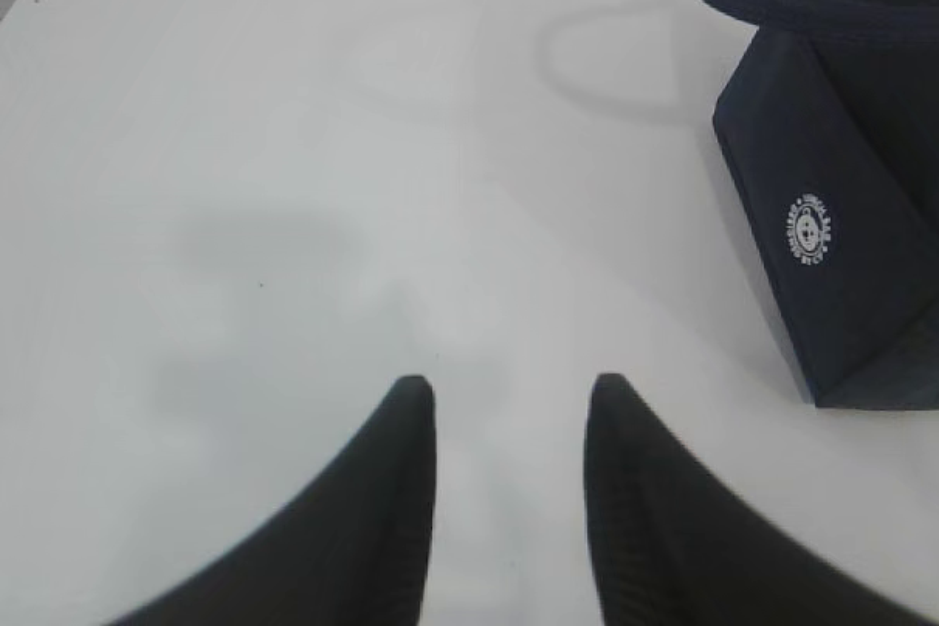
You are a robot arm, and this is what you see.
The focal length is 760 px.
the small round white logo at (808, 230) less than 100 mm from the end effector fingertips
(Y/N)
N
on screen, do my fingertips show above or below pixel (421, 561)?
above
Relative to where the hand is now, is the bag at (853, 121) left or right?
right
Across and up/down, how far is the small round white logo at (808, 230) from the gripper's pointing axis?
11.1 cm right, then 2.8 cm down
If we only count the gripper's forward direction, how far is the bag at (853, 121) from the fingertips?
14.6 cm
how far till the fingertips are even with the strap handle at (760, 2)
13.7 cm
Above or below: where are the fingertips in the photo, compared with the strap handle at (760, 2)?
below
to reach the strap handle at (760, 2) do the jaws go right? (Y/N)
Y
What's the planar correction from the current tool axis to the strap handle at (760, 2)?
7.5 cm right, then 5.4 cm up
